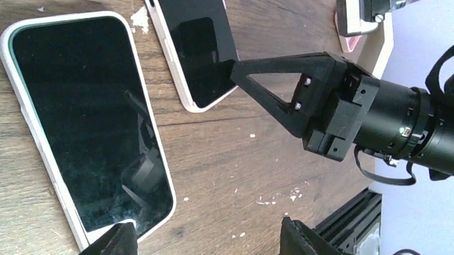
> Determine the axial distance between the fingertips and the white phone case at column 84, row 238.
About 6.5 cm
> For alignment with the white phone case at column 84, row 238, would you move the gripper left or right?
Left
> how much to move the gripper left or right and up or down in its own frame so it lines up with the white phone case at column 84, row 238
Left by 7.4 cm, down by 6.5 cm
